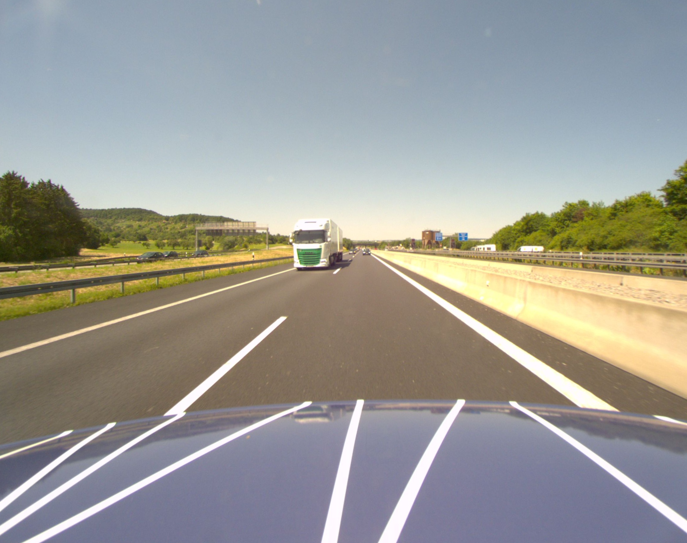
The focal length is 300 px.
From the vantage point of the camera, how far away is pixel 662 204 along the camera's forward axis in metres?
42.7

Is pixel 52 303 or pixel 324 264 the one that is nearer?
pixel 52 303

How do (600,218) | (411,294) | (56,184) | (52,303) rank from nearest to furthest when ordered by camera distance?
(411,294), (52,303), (600,218), (56,184)

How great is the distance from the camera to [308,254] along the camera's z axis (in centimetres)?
2144

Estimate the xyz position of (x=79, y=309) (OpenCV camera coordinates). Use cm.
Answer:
(-833, 116, 1009)

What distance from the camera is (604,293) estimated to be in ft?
20.0

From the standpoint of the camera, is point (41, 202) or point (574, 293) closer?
point (574, 293)

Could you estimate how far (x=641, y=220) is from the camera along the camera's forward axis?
147 feet

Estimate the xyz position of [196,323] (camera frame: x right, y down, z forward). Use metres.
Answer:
(-3.43, 1.19, 7.36)

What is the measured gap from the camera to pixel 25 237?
5734cm

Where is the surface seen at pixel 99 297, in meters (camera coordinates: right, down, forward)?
(-9.05, 0.92, 11.79)

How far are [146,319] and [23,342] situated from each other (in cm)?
208

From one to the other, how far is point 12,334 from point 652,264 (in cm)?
2909

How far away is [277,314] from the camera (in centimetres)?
792

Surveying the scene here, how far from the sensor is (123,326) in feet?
24.0

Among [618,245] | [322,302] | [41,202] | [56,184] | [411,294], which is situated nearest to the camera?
[322,302]

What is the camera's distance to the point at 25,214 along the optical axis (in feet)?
190

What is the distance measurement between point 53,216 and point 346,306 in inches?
3701

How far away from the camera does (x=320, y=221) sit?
23272 mm

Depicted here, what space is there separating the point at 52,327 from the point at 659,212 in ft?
230

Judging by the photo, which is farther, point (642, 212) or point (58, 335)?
point (642, 212)

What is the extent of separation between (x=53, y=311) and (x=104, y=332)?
4.29 meters

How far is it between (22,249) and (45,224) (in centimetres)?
705
